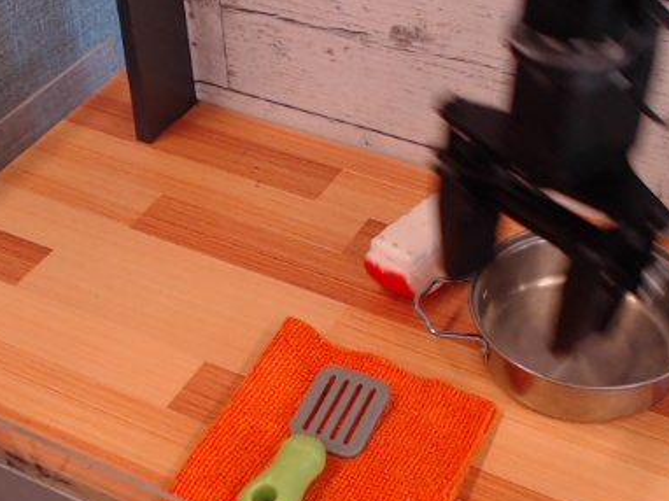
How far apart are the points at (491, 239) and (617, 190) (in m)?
0.077
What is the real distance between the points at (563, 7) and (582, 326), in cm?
11.1
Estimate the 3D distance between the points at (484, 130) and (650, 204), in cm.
6.9
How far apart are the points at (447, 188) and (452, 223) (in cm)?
1.4
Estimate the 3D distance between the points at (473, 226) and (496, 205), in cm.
1.9
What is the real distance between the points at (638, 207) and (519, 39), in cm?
6.8
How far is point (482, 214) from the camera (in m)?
0.418
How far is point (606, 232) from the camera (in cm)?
36.2
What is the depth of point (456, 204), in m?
0.403
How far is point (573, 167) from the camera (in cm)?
36.4
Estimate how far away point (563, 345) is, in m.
0.391
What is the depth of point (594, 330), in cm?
39.9
